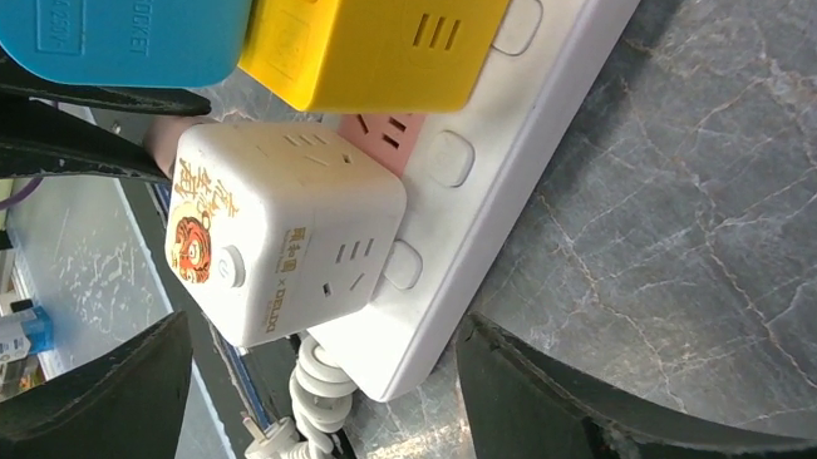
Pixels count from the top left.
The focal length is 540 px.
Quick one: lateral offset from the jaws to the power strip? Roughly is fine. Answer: right 6 centimeters
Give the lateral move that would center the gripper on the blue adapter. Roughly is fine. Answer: left 4 centimeters
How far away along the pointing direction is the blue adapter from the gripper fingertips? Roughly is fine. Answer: about 2 centimeters
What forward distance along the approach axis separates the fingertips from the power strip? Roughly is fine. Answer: about 4 centimeters
